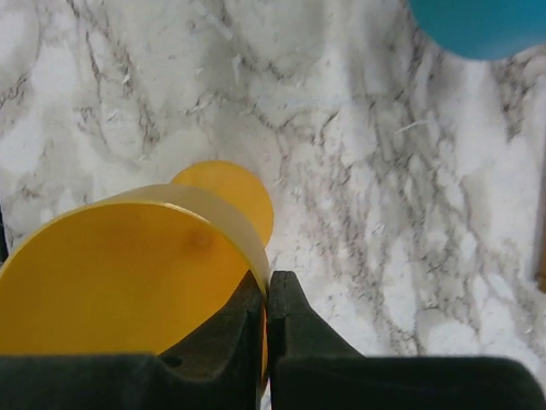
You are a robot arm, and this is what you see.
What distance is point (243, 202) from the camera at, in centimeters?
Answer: Approximately 29.3 cm
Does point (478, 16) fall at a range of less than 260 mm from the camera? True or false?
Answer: True
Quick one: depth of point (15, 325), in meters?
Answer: Approximately 0.132 m
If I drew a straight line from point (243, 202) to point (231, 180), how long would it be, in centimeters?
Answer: Approximately 1.7 cm
